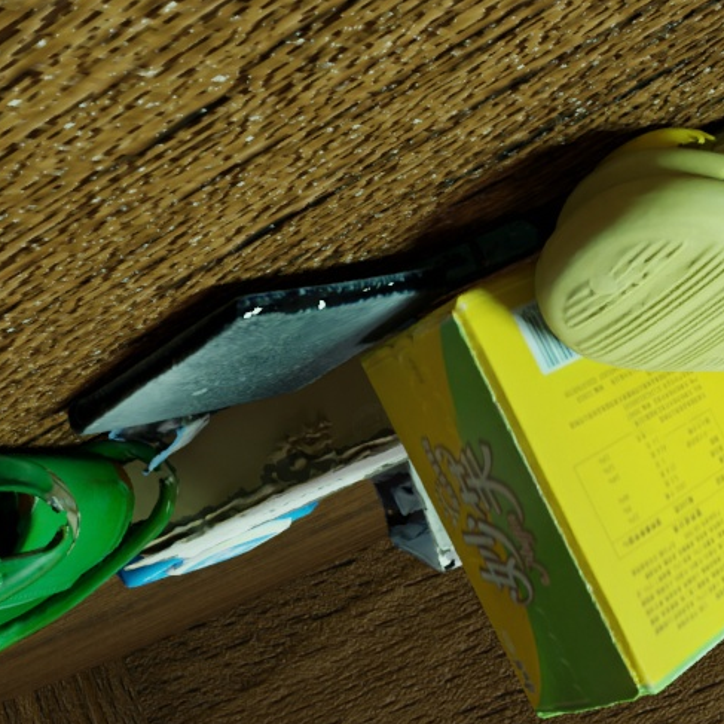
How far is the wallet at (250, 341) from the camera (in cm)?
49.6
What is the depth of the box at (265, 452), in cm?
62.7
